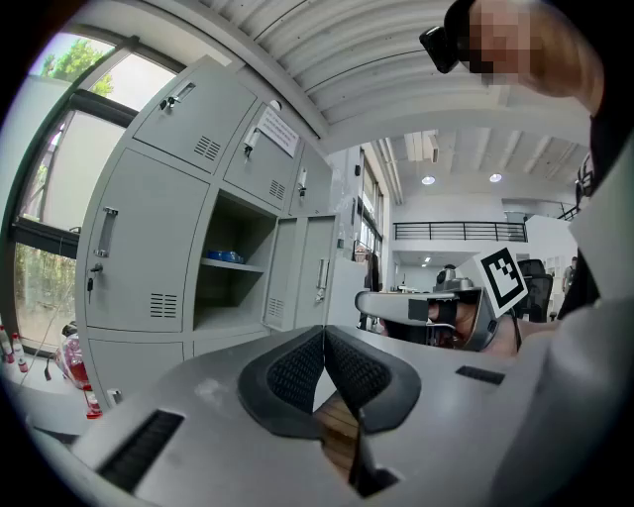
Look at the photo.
Prompt: Is the spot at (216, 328) nearer to the camera than the spot at (277, 130), or the other way round? Tell me briefly.
Response: The spot at (216, 328) is nearer the lens.

Prompt: Give me the depth of the spot at (437, 151). Give it in cm. Tell me briefly.
Response: Looks like 328.9 centimetres.

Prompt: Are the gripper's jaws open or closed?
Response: Open

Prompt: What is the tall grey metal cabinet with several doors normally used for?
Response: Storing belongings

Prompt: Please estimate how far the spot at (277, 130) lies from the spot at (207, 320). Give it in cm. Tell me briefly.
Response: Around 79.5 centimetres, point to point.

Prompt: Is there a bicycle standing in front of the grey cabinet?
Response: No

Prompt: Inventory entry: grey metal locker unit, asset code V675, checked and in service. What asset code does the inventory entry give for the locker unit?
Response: V675

